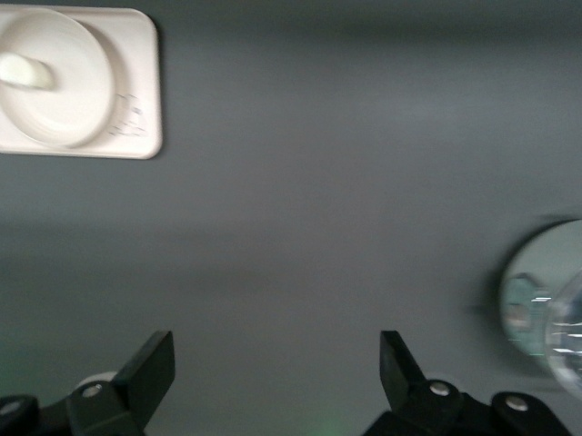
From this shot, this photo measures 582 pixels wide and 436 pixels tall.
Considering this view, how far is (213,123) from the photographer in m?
0.557

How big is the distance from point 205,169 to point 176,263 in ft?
0.575

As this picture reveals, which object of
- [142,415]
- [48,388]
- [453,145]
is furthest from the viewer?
[48,388]

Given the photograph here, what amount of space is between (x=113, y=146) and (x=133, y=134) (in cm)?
4.1

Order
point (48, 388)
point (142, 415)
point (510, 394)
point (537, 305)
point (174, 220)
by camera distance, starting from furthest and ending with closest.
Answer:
point (48, 388) → point (174, 220) → point (537, 305) → point (142, 415) → point (510, 394)

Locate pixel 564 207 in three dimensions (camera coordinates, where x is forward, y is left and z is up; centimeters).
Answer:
(55.0, -42.8, 1.9)

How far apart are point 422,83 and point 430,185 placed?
0.156 meters

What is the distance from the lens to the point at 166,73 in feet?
1.787

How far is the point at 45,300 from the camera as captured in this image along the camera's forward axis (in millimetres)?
647

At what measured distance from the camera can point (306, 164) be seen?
56.2 cm

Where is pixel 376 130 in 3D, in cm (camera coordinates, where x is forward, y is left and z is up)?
(54.3, -12.9, 13.8)

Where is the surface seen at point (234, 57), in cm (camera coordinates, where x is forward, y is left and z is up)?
(53.3, 9.0, 24.6)

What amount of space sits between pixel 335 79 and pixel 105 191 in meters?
0.420

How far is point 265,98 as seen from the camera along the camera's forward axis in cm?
54.3

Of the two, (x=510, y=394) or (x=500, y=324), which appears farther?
(x=500, y=324)

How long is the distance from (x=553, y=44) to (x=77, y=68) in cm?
71.6

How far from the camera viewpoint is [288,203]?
1.895 ft

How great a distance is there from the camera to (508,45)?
50.5 cm

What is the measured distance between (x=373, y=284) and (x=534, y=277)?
0.765 feet

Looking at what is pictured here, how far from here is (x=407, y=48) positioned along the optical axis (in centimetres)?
51.4

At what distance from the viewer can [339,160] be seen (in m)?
0.557

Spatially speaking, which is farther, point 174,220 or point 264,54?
point 174,220

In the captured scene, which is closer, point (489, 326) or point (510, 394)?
point (510, 394)
